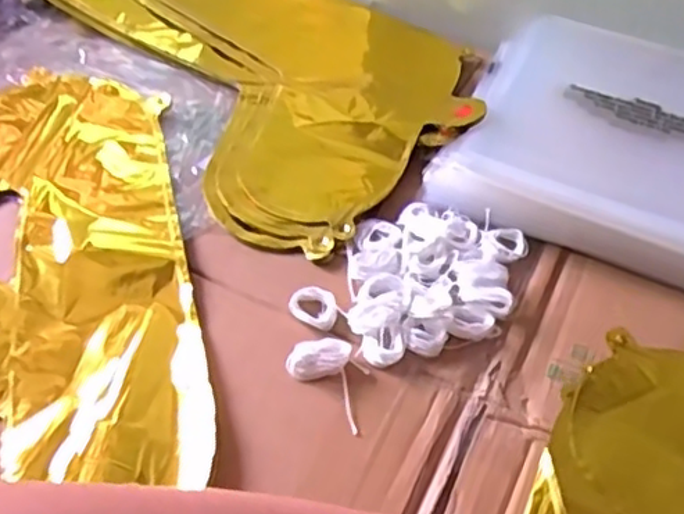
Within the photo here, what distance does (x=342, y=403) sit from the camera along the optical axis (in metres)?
0.45

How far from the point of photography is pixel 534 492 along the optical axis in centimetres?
40.8

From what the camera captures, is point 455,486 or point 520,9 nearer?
point 455,486

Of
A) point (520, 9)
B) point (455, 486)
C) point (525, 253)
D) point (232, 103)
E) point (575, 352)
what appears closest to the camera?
point (455, 486)

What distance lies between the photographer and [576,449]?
0.42m

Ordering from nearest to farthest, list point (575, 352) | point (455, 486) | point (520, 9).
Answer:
point (455, 486), point (575, 352), point (520, 9)

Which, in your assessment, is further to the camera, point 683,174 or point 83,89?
point 83,89

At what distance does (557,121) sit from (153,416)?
1.143 feet

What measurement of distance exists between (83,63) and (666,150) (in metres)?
0.47

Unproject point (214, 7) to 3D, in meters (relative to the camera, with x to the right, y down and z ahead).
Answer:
(-0.112, -0.221, 0.709)

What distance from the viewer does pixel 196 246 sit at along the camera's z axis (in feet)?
1.72

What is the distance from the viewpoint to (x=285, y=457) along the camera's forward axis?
0.42m

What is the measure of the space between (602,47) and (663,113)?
8.7 cm

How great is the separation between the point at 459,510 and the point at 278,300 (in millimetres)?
169

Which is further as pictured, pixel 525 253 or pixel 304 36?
pixel 304 36

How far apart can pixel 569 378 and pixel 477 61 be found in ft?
1.02

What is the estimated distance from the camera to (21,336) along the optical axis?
1.574 ft

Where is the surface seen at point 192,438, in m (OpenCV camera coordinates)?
(-0.076, 0.092, 0.406)

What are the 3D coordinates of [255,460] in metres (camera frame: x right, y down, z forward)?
(-0.045, 0.108, 0.423)

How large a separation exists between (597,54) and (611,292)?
225mm

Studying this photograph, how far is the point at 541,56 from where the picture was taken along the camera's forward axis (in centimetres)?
63.0

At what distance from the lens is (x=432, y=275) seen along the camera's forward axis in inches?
19.72

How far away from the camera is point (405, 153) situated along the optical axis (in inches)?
22.25
